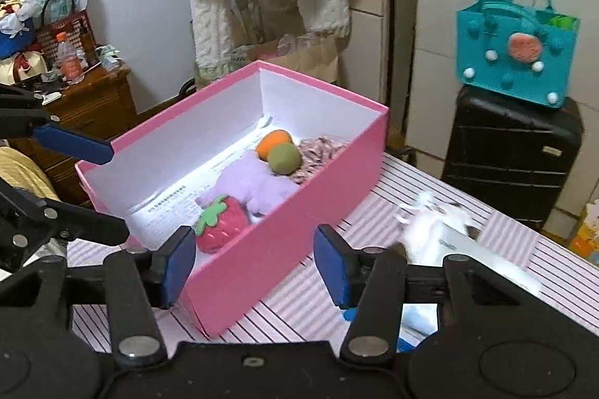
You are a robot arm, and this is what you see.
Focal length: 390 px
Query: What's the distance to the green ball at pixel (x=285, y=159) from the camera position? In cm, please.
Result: 46.2
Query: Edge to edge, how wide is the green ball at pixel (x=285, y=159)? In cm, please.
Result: 3.9
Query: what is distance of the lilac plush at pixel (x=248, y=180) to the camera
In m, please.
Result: 0.447
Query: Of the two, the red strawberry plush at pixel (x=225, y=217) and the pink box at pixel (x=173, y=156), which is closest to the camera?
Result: red strawberry plush
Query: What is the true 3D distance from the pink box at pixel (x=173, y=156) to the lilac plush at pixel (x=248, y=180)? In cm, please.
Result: 10.6
